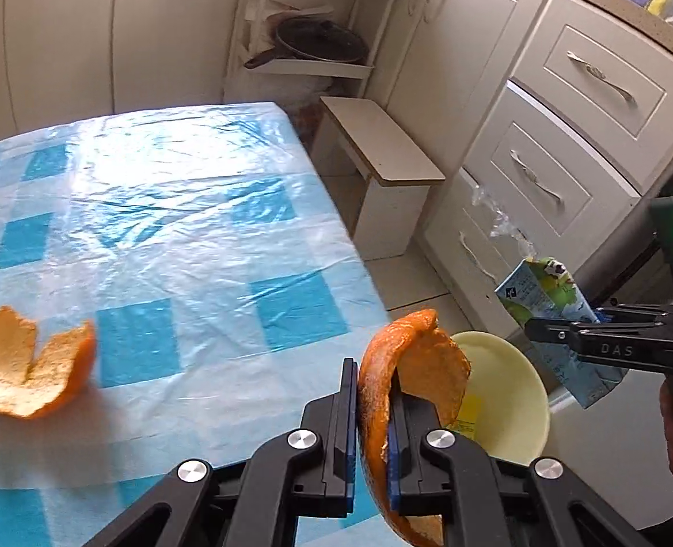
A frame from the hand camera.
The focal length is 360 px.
Compared with the carton at [544, 292], is the surface at [519, 393] closer to the camera?
A: No
B: Yes
Answer:
A
Which is farther from the spot the photo was taken from, the low wooden stool at [383, 171] or the pale yellow bin at [510, 395]?
A: the pale yellow bin
B: the low wooden stool
Answer:
B
Need depth of the checked table at [164, 228] from the camera.
A: 25.7 centimetres
B: 7.6 centimetres
C: 4.2 centimetres
D: 14.0 centimetres
Answer:
A
What's the camera's distance to the surface at [632, 130]?
A: 52.2 centimetres
B: 35.7 centimetres
C: 24.5 centimetres
D: 76.2 centimetres
Answer:
B
Does the camera see the surface at [282, 398] from a shorter distance than the surface at [637, 421]?
A: No
B: Yes
Answer:
B
